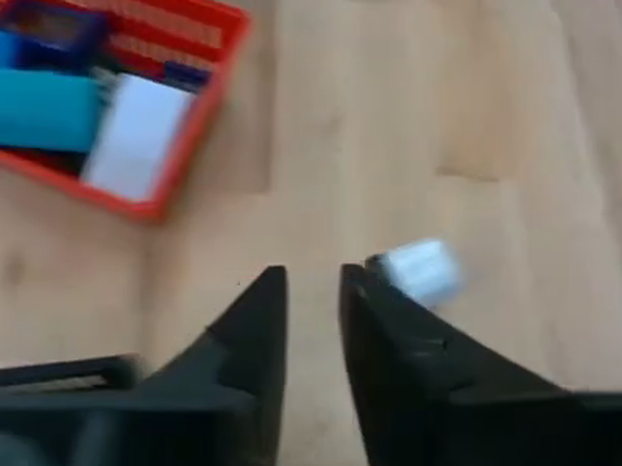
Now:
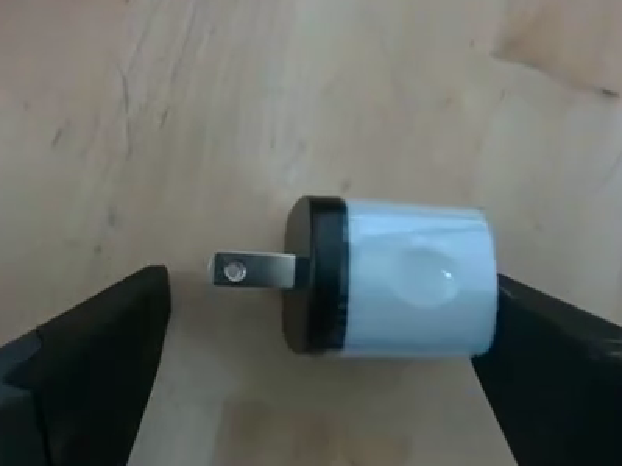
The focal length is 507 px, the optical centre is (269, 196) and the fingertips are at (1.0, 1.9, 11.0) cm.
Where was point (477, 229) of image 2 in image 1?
[436, 255]
